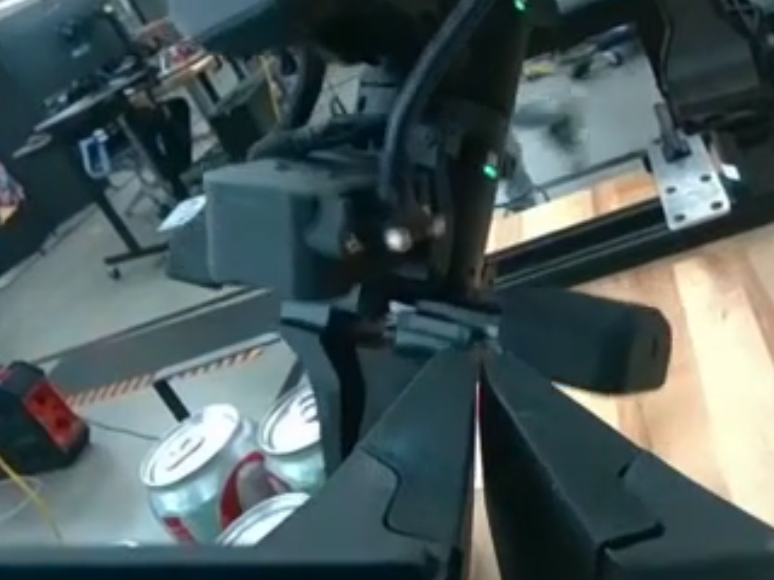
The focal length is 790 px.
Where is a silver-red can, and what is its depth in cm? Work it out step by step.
Location: (206, 479)
Edge pixels: (156, 513), (253, 437)
Span in pixels = √((253 - 156)² + (513 - 437)²) = 123 px
True span ≈ 5.5 cm
Distance from the camera = focal length × true span / span in pixels = 790 × 5.5 / 123 = 35.3 cm
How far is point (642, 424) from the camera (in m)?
0.50
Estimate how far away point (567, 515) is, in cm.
6.5
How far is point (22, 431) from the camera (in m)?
2.72
